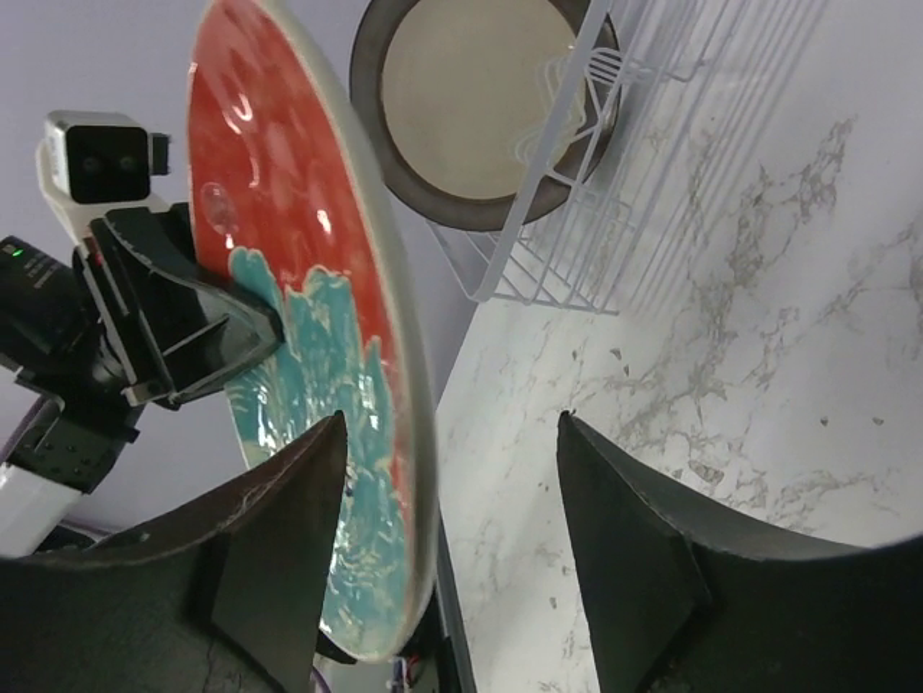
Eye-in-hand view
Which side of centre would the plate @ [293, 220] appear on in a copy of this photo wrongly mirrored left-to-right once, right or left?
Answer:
right
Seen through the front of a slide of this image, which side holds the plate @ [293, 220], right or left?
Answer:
left
